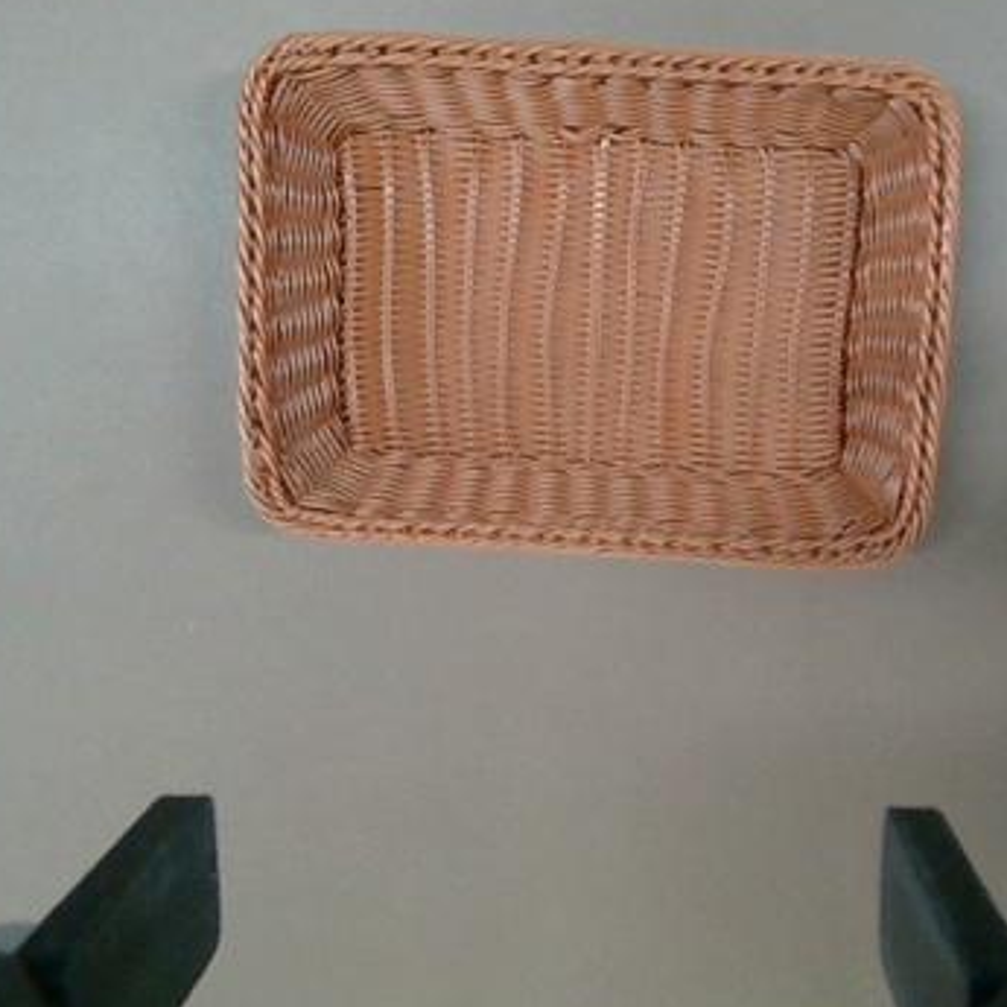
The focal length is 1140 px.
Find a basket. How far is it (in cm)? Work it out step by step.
Location: (608, 299)
Edges: (239, 277), (950, 319)
Apparent span = sqrt((950 - 239)^2 + (319 - 277)^2) = 712 px
Physical span ≈ 34.6 cm
Depth = focal length * physical span / apparent span = 1140 * 34.6 / 712 = 55.4 cm
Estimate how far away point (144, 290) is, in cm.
61.3
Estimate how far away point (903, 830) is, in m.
0.144
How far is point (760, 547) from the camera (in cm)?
56.6
